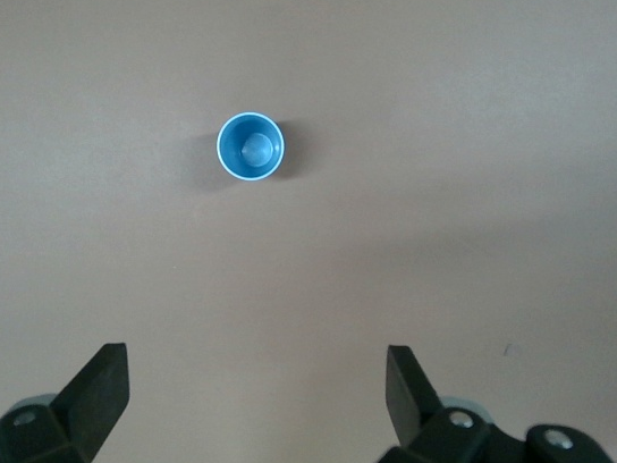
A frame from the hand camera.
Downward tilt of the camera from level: 81 degrees
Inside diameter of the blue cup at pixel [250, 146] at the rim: 2.8 inches
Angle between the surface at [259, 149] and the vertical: 77 degrees
